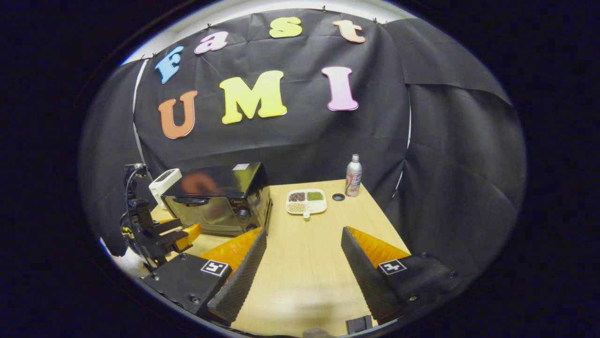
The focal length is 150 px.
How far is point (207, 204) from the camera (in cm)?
35.1
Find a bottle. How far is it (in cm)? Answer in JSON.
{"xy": [355, 168], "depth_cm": 53.8}
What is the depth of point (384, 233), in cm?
39.1
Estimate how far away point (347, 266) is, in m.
0.306
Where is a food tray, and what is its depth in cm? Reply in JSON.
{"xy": [303, 207], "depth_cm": 55.0}
